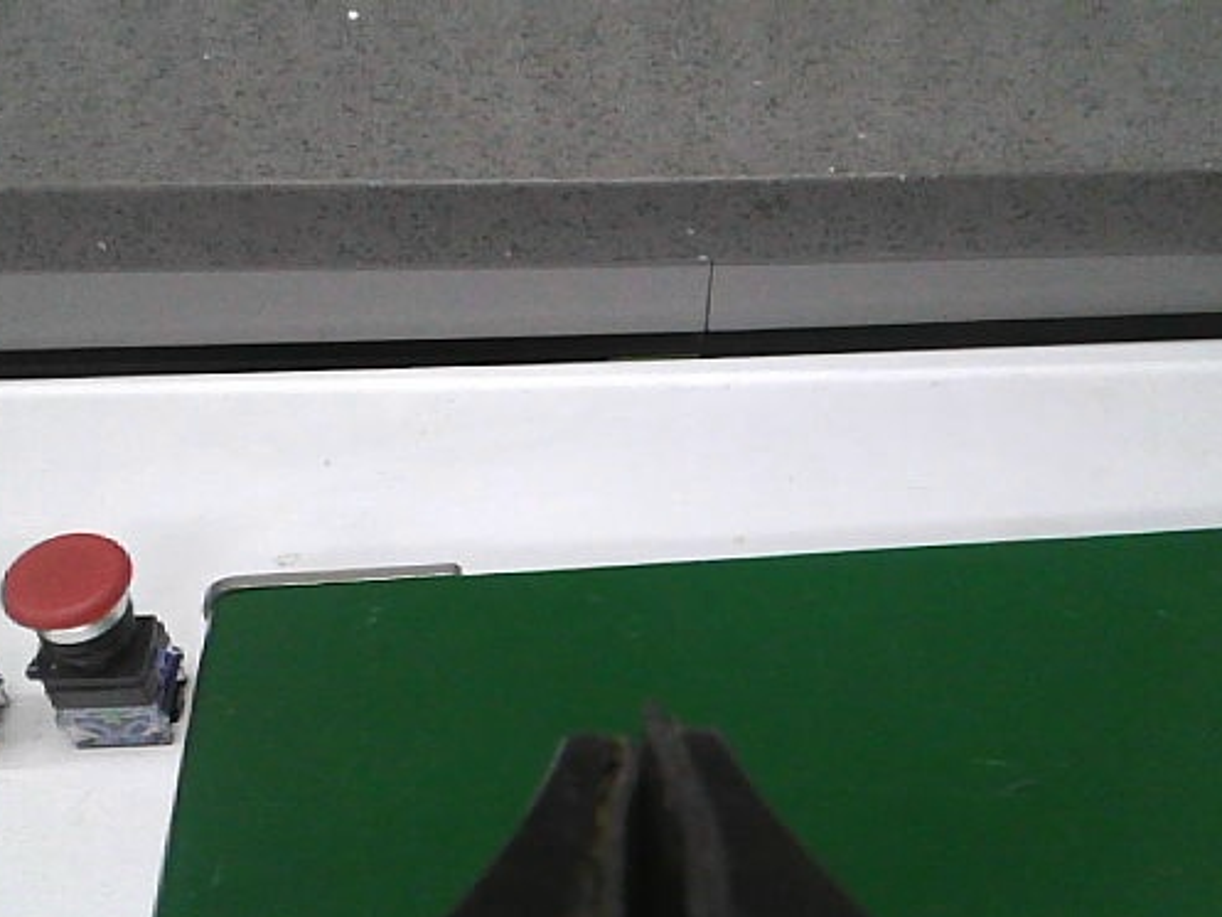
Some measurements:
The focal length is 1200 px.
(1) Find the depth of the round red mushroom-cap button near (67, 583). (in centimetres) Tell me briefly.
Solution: Around 37 cm.
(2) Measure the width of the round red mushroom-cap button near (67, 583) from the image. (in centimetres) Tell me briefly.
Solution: About 4 cm.
